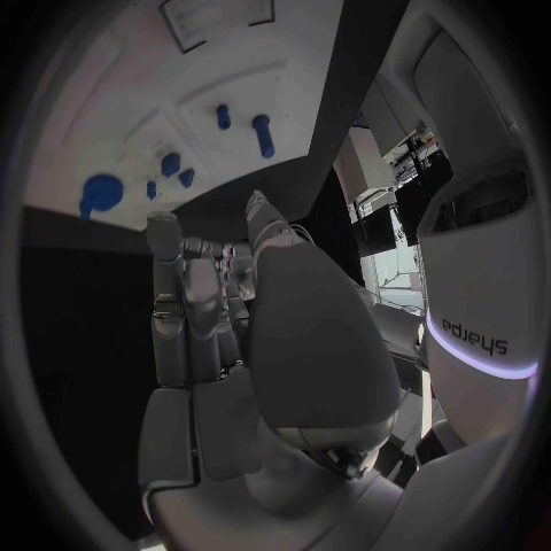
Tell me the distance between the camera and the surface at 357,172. 122.4 cm.
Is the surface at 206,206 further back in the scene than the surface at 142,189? Yes.
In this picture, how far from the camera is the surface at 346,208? 138.0 cm.
